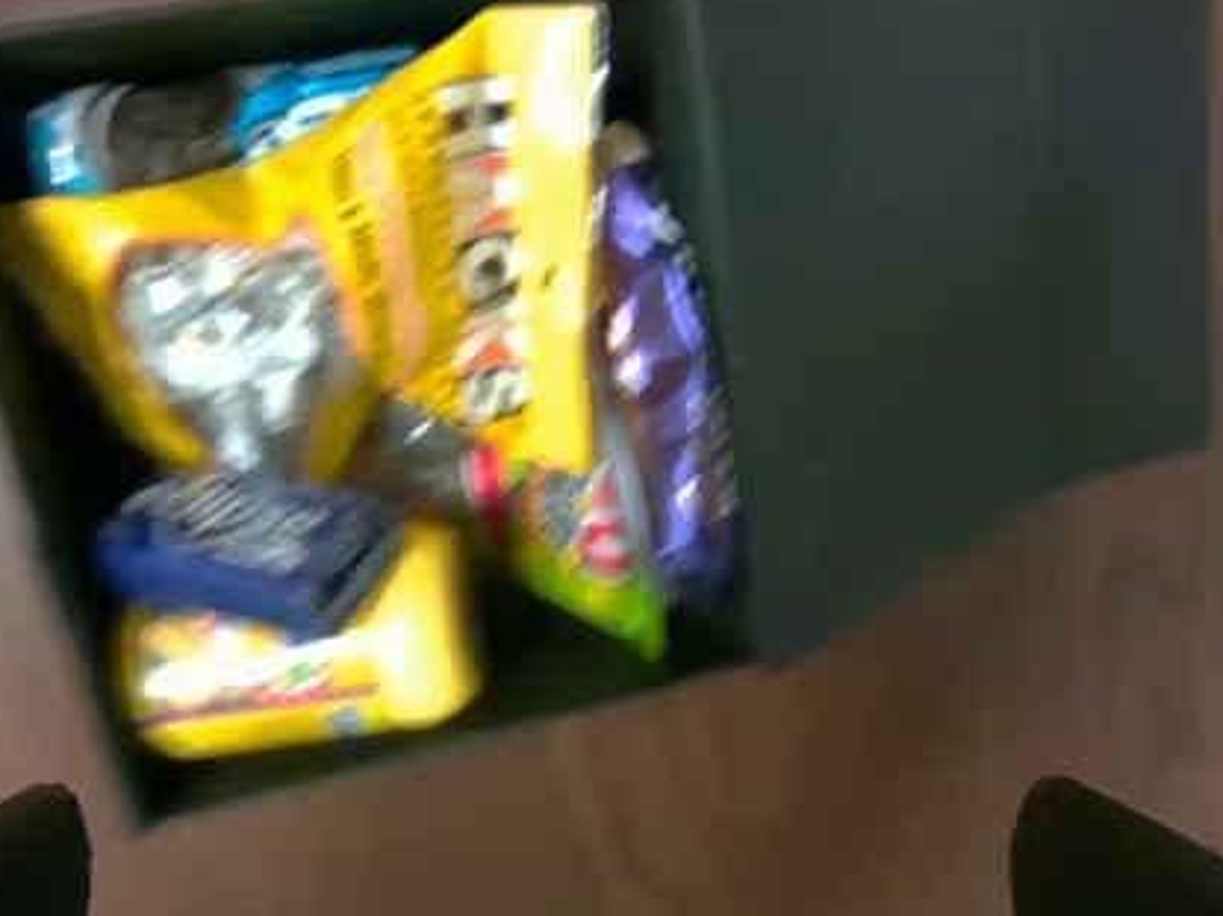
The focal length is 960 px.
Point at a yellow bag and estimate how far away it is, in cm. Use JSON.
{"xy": [416, 204], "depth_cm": 23.1}
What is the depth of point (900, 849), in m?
0.412
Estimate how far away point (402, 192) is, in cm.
22.9
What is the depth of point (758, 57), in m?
0.253
